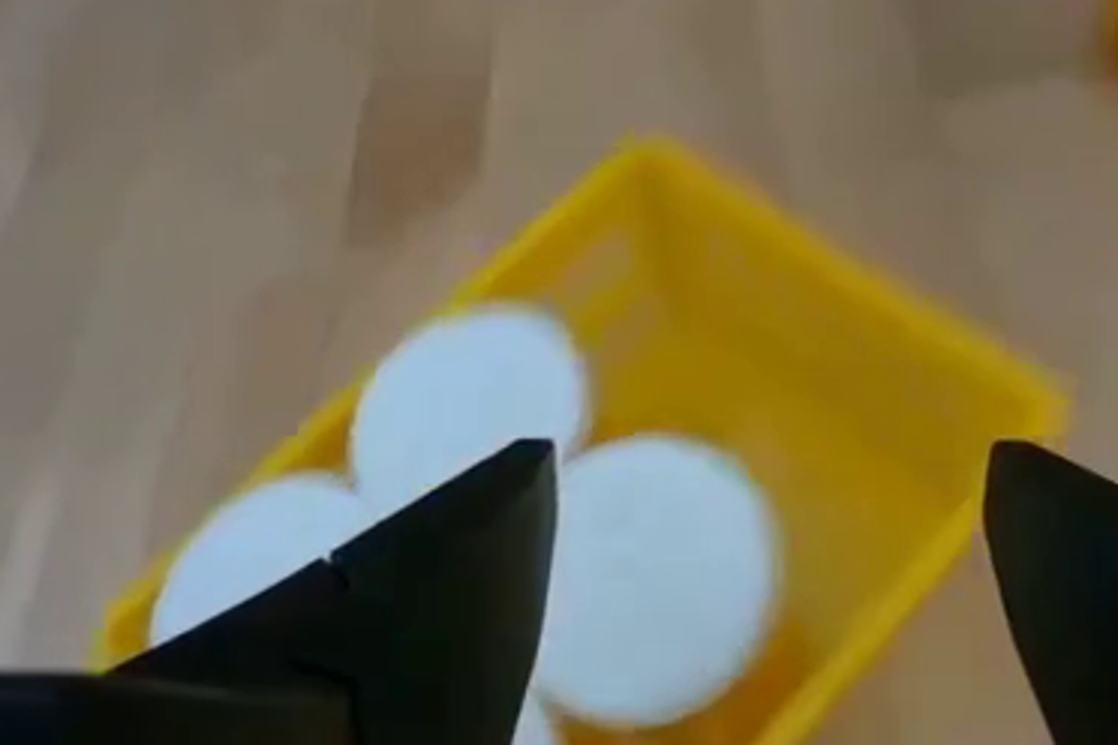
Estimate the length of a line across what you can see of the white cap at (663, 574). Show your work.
Real span ≈ 4.3 cm
Edges: (645, 724), (680, 440)
Apparent span = √((680 - 645)² + (724 - 440)²) = 286 px
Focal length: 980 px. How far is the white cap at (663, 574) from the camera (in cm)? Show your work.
Distance from the camera = focal length · real span / apparent span = 980 · 4.3 / 286 = 14.7 cm
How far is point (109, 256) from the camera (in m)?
0.33
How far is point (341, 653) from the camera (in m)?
0.06
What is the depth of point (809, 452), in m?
0.23
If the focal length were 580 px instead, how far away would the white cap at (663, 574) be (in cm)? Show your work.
Distance from the camera = focal length · real span / apparent span = 580 · 4.3 / 286 = 8.7 cm
